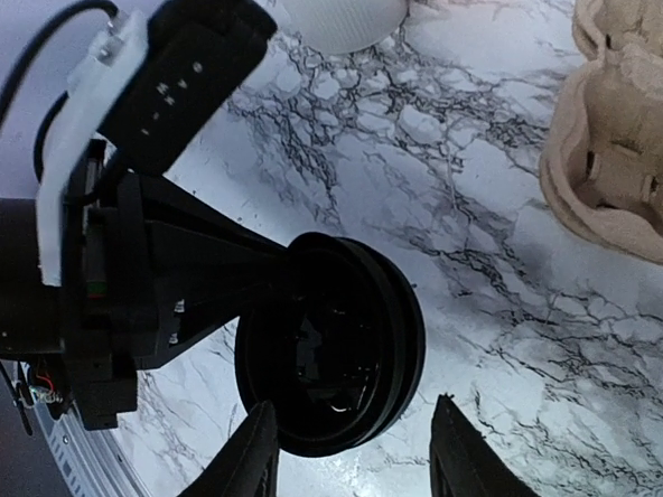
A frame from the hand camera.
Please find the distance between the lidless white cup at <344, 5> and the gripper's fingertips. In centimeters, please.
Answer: 28.0cm
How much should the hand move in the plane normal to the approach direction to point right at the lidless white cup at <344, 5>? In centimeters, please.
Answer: left by 0.3cm; up by 12.4cm
